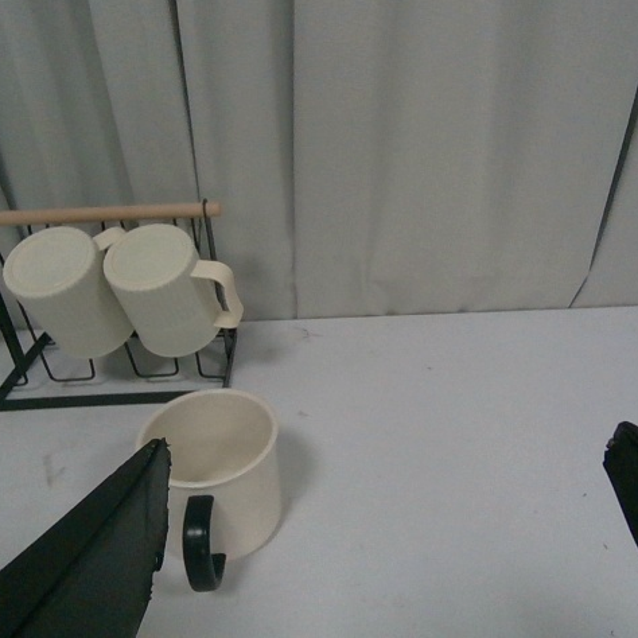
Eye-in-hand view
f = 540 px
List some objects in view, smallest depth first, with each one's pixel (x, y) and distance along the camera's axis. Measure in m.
white cup: [225, 494]; 0.321 m
white cup: [55, 273]; 0.424 m
white cup: [175, 300]; 0.440 m

